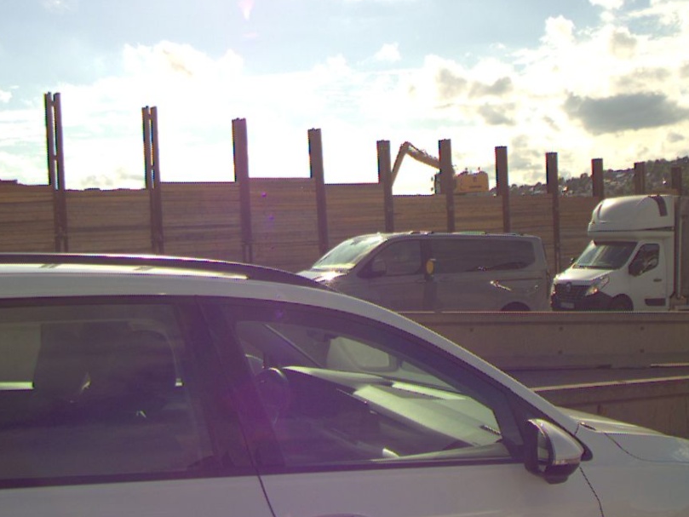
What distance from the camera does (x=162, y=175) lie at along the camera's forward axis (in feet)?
84.0

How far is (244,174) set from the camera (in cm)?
2748

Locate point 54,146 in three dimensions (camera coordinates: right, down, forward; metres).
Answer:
(-8.36, -3.10, 23.58)

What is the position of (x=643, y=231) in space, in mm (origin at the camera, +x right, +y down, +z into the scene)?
(7691, -665, 22477)

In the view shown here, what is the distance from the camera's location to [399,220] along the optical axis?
31.5 metres

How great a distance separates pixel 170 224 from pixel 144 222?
946 mm

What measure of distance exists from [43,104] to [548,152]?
2177 cm

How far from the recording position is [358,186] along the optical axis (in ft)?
99.9

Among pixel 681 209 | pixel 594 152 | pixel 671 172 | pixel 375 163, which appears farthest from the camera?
pixel 671 172

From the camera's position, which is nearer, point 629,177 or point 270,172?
point 270,172

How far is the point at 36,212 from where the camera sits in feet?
76.3

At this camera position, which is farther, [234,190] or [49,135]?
[234,190]

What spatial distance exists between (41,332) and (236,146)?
2597 centimetres

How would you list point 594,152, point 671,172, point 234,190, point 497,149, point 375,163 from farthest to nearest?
point 671,172
point 594,152
point 497,149
point 375,163
point 234,190

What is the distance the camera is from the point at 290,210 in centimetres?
2863

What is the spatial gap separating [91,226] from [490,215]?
16878 mm

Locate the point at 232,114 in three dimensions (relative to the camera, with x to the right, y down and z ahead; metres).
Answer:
(-3.72, -4.51, 27.23)

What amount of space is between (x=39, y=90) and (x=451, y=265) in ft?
47.8

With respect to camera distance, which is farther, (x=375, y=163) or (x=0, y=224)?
(x=375, y=163)

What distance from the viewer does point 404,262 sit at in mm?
14019

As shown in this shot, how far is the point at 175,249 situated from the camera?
2594 cm

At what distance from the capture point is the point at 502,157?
115 ft

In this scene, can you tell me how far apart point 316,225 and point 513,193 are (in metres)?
10.1
